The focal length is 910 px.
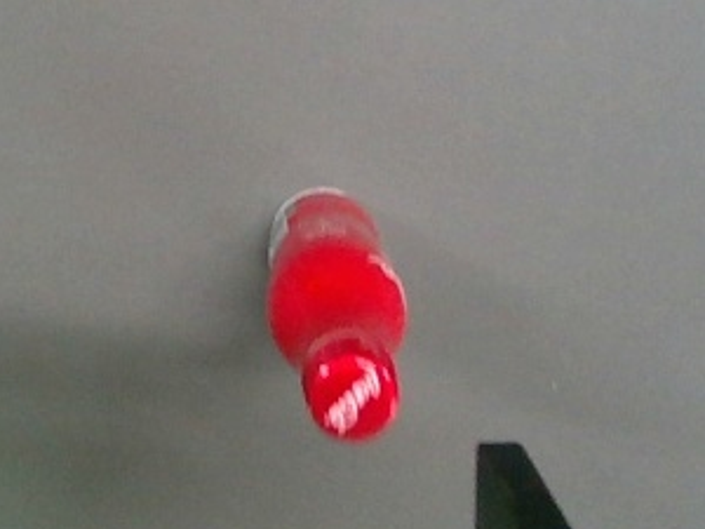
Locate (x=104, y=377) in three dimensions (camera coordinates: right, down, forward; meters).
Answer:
(-0.124, 0.056, 0.451)

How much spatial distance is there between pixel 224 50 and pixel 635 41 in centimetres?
19.4

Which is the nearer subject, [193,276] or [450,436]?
[193,276]

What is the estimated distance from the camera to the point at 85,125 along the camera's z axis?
1.367 ft

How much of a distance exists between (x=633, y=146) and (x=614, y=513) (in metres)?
0.190

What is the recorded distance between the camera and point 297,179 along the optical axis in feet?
1.425

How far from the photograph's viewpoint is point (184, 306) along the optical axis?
445 mm

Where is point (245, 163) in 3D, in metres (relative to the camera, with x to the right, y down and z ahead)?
(-0.051, -0.048, 0.429)

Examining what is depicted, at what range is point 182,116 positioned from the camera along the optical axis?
42.0 cm

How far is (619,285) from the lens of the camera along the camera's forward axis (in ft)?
1.525

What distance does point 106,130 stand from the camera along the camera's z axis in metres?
0.418

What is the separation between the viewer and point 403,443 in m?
0.476

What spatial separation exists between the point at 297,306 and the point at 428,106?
6.29 inches

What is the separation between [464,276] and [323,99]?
0.111 metres

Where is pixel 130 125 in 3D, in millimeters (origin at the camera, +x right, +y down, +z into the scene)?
(-105, -65, 419)

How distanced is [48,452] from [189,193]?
0.152 m

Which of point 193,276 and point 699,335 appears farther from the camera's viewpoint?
point 699,335

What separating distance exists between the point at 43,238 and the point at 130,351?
0.071 m

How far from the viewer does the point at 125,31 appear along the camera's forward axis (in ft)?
1.334

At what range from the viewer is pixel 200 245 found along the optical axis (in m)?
0.438

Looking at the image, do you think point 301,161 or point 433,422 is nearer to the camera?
point 301,161
